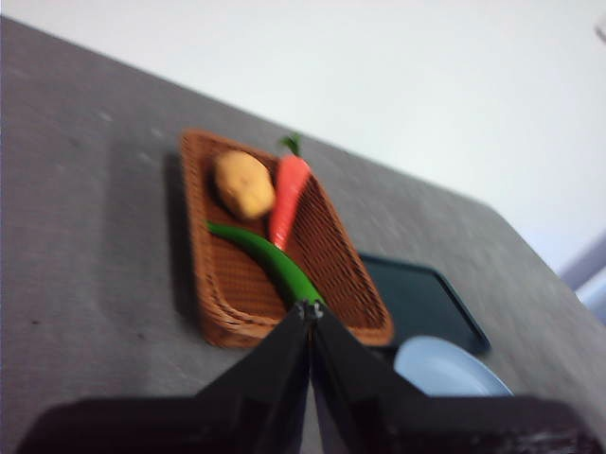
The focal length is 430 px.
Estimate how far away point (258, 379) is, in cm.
8.4
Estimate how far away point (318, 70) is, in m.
0.807
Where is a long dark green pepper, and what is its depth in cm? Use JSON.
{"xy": [267, 259], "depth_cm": 44.4}
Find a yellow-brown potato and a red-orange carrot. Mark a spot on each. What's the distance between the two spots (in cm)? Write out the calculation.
Yellow-brown potato: pixel (243, 184), depth ≈ 47.3 cm
Red-orange carrot: pixel (288, 196), depth ≈ 51.7 cm
Gap in the image plane ≈ 4.8 cm
Depth gap = 51.7 - 47.3 = 4.4 cm
Total distance = √(gap in the image plane² + depth gap²) = √(4.8² + 4.4²) = 6.5 cm
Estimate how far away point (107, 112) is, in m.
0.557
